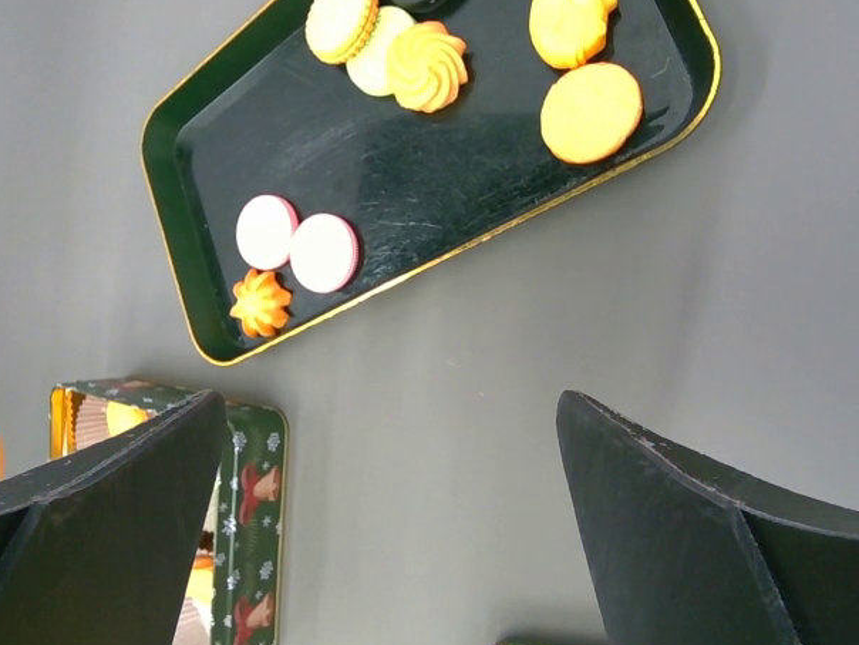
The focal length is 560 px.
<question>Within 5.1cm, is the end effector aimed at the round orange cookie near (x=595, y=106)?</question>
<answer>nope</answer>
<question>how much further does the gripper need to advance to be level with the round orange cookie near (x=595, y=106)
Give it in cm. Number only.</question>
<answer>14.8</answer>
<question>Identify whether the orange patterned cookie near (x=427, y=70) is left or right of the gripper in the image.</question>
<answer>right</answer>
